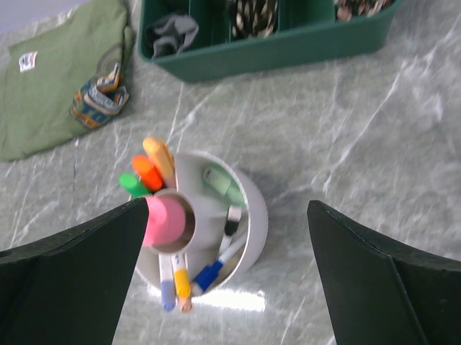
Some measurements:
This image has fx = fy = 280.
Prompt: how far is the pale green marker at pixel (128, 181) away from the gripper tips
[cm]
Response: 16.7 centimeters from the fingertips.

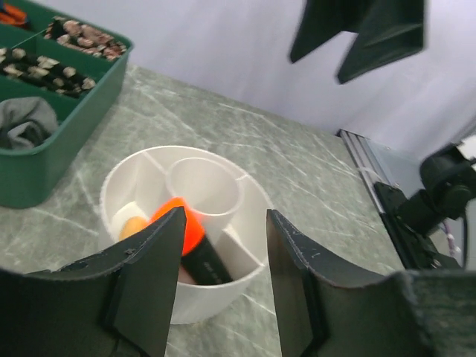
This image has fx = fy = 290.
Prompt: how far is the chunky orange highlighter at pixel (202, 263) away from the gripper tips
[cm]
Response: 7.4 centimeters from the fingertips.

